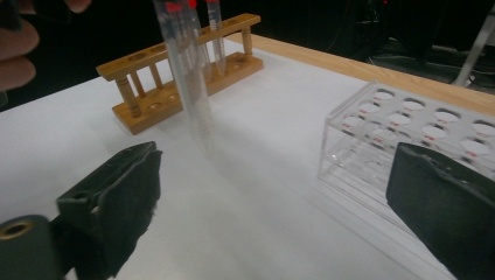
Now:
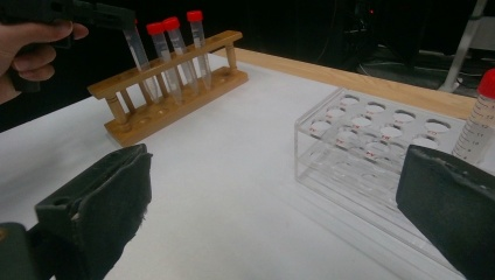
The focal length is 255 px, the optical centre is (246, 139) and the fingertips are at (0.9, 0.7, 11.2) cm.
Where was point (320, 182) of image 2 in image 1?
[345, 181]
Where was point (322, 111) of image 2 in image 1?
[354, 105]
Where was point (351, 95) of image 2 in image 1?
[385, 89]
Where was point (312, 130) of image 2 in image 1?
[345, 125]
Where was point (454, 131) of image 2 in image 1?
out of view
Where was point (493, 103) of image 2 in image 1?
out of view
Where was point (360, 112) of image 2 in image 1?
[396, 108]
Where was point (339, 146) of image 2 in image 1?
[376, 145]
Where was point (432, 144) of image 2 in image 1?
[482, 147]
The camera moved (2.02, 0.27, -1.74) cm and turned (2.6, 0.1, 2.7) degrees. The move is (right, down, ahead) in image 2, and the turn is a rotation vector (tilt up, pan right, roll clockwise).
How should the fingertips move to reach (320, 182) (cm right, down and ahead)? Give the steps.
In image 1: (345, 181)
Lens distortion: small
Corrected for the turn = (345, 181) rotated by (-2.6, -0.1, -2.7) degrees = (347, 188)
Parallax in x = 347 − 320 = 27 px
Pixels from centre = 347 − 246 = 101 px
Depth = (focal length × move right − pixels from centre × move ahead) / parallax = (255 × 2.02 − 101 × (-1.74)) / 27 = (515.1 − (-175.74)) / 27 = 690.84 / 27 = 25.6 cm
Right of the camera = (x − centre x) × depth / focal length = (320 − 246) × 25.6 / 255 = 7.4 cm
Down from the camera = (y − centre y) × depth / focal length = (182 − 139) × 25.6 / 255 = 4.3 cm
Offset = (right, down, depth) − fingertips = (7.4, 4.3, 25.6) − (0.9, 0.7, 11.2) = (6.5, 3.6, 14.4) cm
Between the fingers? no
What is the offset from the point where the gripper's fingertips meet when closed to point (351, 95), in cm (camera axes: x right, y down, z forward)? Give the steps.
In image 1: (385, 89)
Lens distortion: small
Corrected for the turn = (385, 89) rotated by (-2.6, -0.1, -2.7) degrees = (381, 95)
Parallax in x = 381 − 351 = 30 px
Pixels from centre = 381 − 246 = 135 px
Depth = (focal length × move right − pixels from centre × move ahead) / parallax = (255 × 2.02 − 135 × (-1.74)) / 30 = (515.1 − (-234.9)) / 30 = 750 / 30 = 25.0 cm
Right of the camera = (x − centre x) × depth / focal length = (351 − 246) × 25.0 / 255 = 10.3 cm
Down from the camera = (y − centre y) × depth / focal length = (95 − 139) × 25.0 / 255 = -4.3 cm
Offset = (right, down, depth) − fingertips = (10.3, -4.3, 25.0) − (0.9, 0.7, 11.2) = (9.4, -5.0, 13.8) cm
Between the fingers? no
